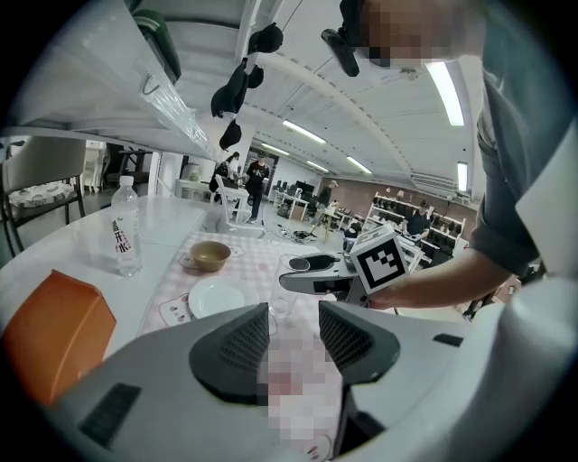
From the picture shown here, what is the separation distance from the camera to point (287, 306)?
245 millimetres

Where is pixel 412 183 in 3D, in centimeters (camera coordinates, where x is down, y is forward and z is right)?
(-168.5, 345.8, 400.4)

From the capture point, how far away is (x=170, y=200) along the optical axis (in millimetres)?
898

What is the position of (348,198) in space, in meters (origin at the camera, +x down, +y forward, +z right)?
(-1.476, 5.162, 2.317)

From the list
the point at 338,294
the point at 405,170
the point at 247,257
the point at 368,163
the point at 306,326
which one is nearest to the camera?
the point at 338,294

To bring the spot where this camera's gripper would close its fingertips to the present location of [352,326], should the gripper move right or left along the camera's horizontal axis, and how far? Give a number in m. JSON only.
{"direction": "right", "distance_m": 0.025}

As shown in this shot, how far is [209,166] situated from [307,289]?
5.091 meters

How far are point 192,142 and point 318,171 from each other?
17.901 ft

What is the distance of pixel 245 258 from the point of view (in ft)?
1.534

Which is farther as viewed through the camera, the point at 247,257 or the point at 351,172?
the point at 351,172

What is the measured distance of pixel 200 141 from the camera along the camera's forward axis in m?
0.338

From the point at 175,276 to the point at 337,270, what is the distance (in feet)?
1.205

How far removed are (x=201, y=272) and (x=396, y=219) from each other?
4872 mm

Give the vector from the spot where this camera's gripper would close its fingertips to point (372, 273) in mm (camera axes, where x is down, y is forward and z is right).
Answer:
(-2, 48, 98)

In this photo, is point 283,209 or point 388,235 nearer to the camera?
point 388,235

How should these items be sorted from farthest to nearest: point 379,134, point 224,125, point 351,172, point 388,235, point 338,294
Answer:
point 351,172 → point 224,125 → point 379,134 → point 338,294 → point 388,235

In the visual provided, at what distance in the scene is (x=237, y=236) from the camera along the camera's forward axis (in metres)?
0.600

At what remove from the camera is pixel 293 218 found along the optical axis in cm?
481.9

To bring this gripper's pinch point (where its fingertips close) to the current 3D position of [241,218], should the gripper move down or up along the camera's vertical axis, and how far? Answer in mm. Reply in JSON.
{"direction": "up", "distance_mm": 232}

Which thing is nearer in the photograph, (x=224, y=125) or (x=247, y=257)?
(x=247, y=257)

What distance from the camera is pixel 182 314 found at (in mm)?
201

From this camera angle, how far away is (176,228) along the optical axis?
1.703ft

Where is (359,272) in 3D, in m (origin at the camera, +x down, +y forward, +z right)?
(0.049, 0.163, 0.090)

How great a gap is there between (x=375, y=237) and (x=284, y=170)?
535.3 centimetres

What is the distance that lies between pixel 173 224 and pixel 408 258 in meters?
3.178

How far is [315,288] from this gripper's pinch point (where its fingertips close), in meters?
0.098

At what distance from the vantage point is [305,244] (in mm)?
2802
